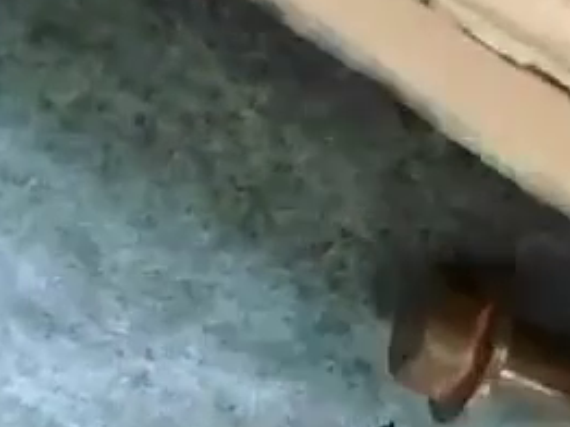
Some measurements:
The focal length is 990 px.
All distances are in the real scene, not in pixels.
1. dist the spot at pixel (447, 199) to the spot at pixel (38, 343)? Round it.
5 cm
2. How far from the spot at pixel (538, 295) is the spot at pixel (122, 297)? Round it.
5 cm
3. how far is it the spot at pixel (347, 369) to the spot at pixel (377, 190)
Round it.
2 cm
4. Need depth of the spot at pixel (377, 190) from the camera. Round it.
11 cm
